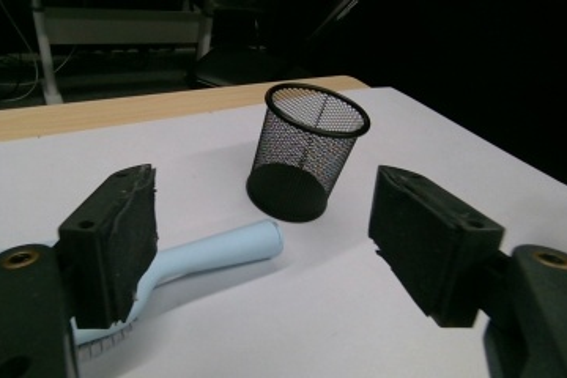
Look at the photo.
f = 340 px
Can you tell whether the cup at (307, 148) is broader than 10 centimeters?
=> no
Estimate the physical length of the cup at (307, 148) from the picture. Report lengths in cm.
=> 12.8 centimeters
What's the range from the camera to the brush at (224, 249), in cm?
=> 24.6 centimeters
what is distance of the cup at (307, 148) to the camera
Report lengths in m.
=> 0.268 meters
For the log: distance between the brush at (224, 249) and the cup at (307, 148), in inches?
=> 4.0 inches
